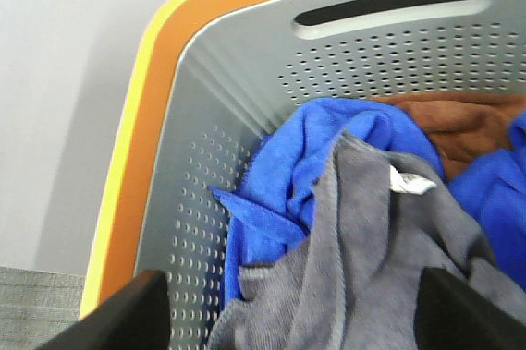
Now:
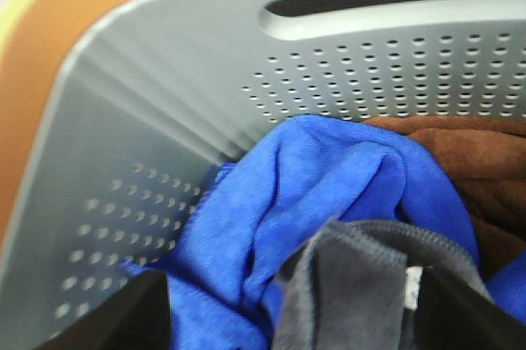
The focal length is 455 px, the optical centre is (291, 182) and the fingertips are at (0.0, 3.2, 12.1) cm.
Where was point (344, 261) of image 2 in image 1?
[352, 157]
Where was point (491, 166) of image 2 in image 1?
[450, 122]
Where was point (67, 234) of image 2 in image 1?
[181, 160]
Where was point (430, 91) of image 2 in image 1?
[404, 73]
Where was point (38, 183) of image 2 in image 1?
[168, 126]
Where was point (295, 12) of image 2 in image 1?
[312, 22]
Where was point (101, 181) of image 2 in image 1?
[197, 132]
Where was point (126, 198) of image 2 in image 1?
[209, 146]
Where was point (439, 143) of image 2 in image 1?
[414, 110]
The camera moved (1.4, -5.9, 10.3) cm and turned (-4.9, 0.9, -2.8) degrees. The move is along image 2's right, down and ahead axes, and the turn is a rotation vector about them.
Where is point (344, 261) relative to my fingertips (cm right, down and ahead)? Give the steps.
In image 1: (352, 157)
Lens distortion: small
Without the rotation = (352, 157) rotated by (4.9, -0.9, 2.8) degrees = (347, 121)
Parallax in y = 121 - 261 = -140 px
Pixels from centre = 121 - 182 = -61 px
Depth = (focal length × move down - pixels from centre × move ahead) / parallax = (455 × (-5.9) - (-61) × 10.3) / (-140) = (-2684.5 - (-628.3)) / (-140) = -2056.2 / (-140) = 14.7 cm
Right of the camera = (x - centre x) × depth / focal length = (344 - 291) × 14.7 / 455 = 1.7 cm
Down from the camera = (y - centre y) × depth / focal length = (261 - 182) × 14.7 / 455 = 2.6 cm
Offset = (right, down, depth) - fingertips = (1.7, 2.6, 14.7) - (0.0, 3.2, 12.1) = (1.7, -0.6, 2.6) cm
If I closed now, would that point be between the fingertips? no
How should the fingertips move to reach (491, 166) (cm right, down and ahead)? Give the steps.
In image 1: (450, 122)
Lens distortion: small
Without the rotation = (450, 122) rotated by (4.9, -0.9, 2.8) degrees = (448, 90)
Parallax in y = 90 - 166 = -76 px
Pixels from centre = 90 - 182 = -92 px
Depth = (focal length × move down - pixels from centre × move ahead) / parallax = (455 × (-5.9) - (-92) × 10.3) / (-76) = (-2684.5 - (-947.6)) / (-76) = -1736.9 / (-76) = 22.9 cm
Right of the camera = (x - centre x) × depth / focal length = (491 - 291) × 22.9 / 455 = 10.1 cm
Down from the camera = (y - centre y) × depth / focal length = (166 - 182) × 22.9 / 455 = -0.8 cm
Offset = (right, down, depth) - fingertips = (10.1, -0.8, 22.9) - (0.0, 3.2, 12.1) = (10.1, -4.0, 10.8) cm
If I closed now, would that point be between the fingertips? no
